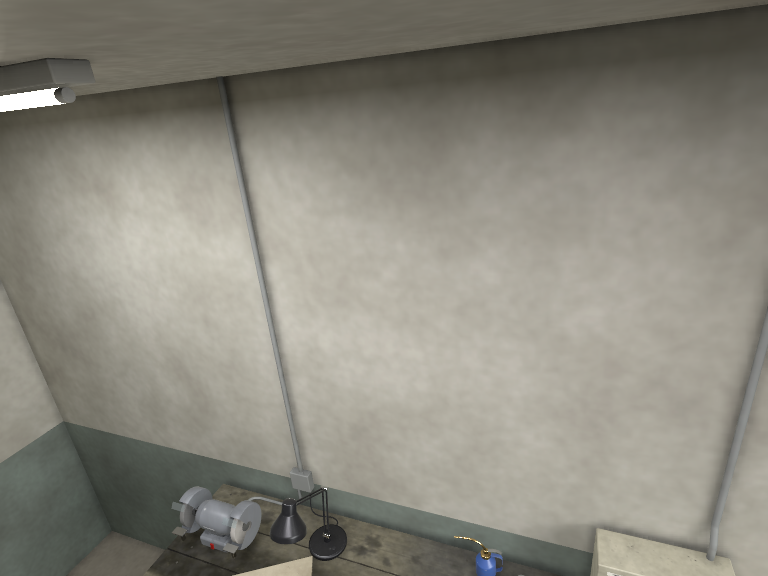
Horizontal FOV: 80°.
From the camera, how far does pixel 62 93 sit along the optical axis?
812 mm

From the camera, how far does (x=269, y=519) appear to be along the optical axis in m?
2.157

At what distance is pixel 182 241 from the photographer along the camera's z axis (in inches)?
72.78

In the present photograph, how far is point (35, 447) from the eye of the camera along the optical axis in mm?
2649

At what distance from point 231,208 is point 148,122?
0.434 metres

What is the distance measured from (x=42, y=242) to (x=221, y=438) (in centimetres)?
127.5

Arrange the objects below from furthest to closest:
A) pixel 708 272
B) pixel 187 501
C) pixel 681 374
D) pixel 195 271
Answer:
1. pixel 187 501
2. pixel 195 271
3. pixel 681 374
4. pixel 708 272

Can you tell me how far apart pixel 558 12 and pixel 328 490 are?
203.8 centimetres

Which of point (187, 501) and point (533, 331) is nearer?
point (533, 331)

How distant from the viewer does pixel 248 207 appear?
164.4 centimetres

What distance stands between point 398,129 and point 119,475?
2746mm

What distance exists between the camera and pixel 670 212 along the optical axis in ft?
3.893

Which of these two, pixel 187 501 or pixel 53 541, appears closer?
pixel 187 501

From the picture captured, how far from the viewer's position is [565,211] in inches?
50.32

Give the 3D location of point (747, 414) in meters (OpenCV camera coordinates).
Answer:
(1.032, 0.359, 1.293)

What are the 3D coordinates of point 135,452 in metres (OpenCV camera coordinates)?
(-1.435, 0.950, 2.628)

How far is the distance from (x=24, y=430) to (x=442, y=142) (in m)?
2.833

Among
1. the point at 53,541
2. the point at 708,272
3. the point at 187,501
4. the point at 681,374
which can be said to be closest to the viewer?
the point at 708,272

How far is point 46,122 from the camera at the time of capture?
1861mm

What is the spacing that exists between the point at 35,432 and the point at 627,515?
306.4cm

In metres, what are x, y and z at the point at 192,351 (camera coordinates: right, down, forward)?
(-0.882, 0.292, 2.095)

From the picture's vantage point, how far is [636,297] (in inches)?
51.18

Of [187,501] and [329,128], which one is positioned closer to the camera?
[329,128]
